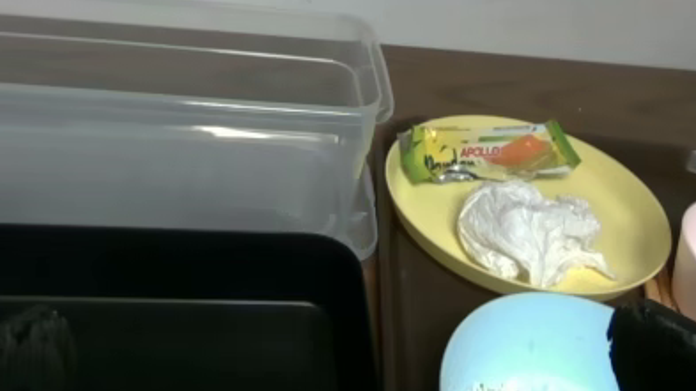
1. Which way in the frame, right or left, does the black tray at x=216, y=317 need to be nudged to align with the gripper?
Right
2. Moving the black tray at x=216, y=317 horizontally to reach the brown tray at x=429, y=298: right or left?
Right
3. Sideways direction to move the gripper away from the plate at x=634, y=243?
Left
4. The light blue bowl at x=532, y=340 is the destination. Which way should the black tray at x=216, y=317 be pushed: left or right?
Right
5. The direction from the black tray at x=216, y=317 to the plate at x=634, y=243 in the image: down or up?
Up
